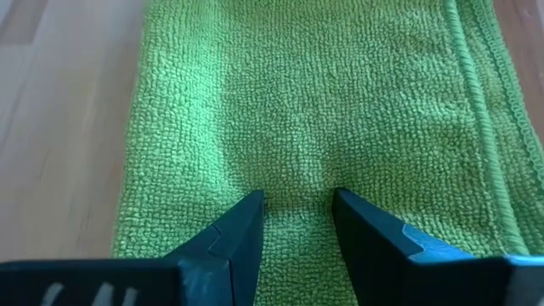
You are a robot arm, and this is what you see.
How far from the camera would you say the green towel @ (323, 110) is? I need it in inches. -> 4.5 inches
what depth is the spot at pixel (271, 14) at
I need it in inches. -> 5.2 inches
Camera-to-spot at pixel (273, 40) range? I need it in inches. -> 5.1 inches
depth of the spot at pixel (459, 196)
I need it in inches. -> 3.9 inches
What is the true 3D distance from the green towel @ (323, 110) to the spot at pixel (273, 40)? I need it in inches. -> 1.7 inches
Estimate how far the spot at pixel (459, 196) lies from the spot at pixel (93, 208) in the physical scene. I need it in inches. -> 5.9 inches
